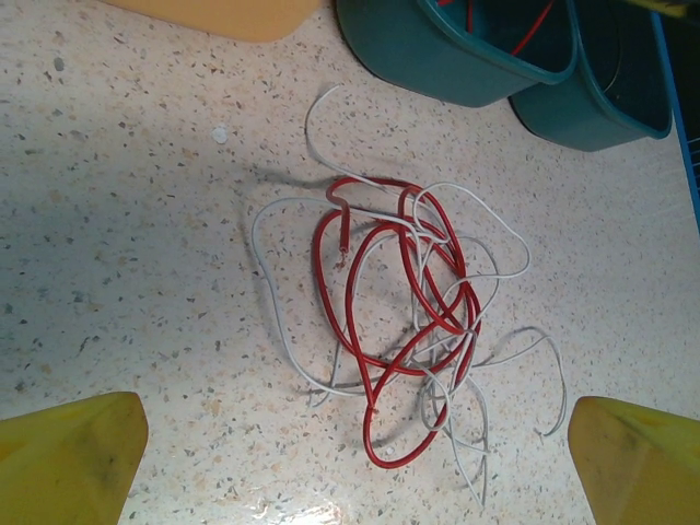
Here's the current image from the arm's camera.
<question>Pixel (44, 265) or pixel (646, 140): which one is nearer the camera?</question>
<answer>Pixel (44, 265)</answer>
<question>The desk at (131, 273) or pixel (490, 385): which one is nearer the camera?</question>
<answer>The desk at (131, 273)</answer>
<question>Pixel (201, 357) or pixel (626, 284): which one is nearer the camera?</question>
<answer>Pixel (201, 357)</answer>
